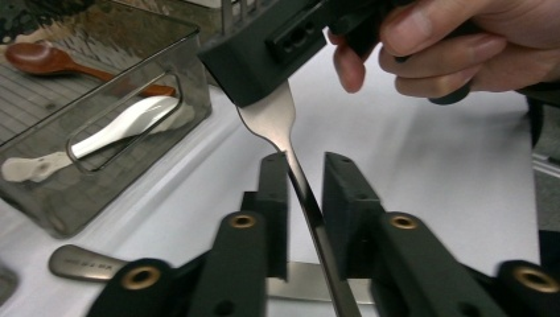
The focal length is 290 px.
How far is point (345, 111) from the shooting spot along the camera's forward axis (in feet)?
0.868

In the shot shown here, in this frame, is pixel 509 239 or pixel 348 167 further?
pixel 509 239

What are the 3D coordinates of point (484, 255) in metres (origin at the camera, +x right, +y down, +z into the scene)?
(0.128, 0.061, 0.179)

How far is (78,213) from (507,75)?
0.261 meters

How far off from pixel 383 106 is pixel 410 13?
15.7 cm

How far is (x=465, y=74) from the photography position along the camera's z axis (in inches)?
6.07

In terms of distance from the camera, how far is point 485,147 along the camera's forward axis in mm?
239

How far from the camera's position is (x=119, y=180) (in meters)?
0.194

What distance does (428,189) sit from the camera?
21.1cm

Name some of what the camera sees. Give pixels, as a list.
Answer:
- steel fork (291,159)

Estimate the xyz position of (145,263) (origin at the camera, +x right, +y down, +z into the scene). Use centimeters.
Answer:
(-2.8, 2.2, 6.0)

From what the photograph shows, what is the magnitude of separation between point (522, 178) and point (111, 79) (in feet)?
0.964

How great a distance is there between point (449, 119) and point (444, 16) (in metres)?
0.169

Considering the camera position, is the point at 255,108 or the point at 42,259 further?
the point at 42,259

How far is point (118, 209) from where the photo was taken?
7.63 inches

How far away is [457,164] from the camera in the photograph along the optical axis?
0.227m

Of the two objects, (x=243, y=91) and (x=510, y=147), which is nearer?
(x=243, y=91)

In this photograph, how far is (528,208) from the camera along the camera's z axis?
20.2cm
